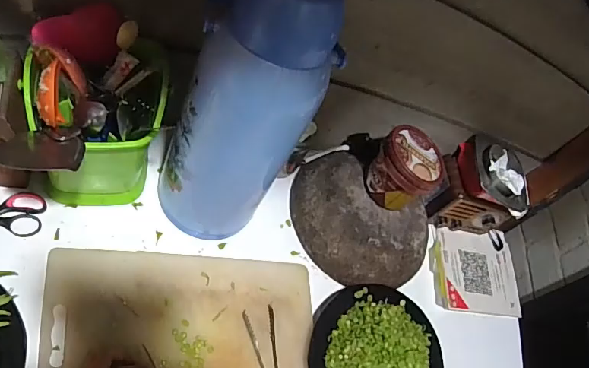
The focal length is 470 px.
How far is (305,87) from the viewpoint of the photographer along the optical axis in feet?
1.428

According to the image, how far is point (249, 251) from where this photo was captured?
2.070 ft

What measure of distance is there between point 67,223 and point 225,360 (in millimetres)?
267

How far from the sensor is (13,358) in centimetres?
42.1

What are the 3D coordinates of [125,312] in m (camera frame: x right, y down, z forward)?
(-0.197, 0.150, 0.507)

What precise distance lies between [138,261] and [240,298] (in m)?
0.138

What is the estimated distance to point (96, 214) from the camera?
569 millimetres

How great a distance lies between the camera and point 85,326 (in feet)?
1.588

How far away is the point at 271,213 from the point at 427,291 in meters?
0.283

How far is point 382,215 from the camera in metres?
0.677

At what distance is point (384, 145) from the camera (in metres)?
0.635

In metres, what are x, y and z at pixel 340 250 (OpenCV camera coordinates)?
(0.064, 0.089, 0.646)

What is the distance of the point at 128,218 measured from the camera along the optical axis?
0.588 meters

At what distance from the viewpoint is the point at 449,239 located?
806mm

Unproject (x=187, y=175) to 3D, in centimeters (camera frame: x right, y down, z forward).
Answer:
(-12.1, -1.0, 53.0)
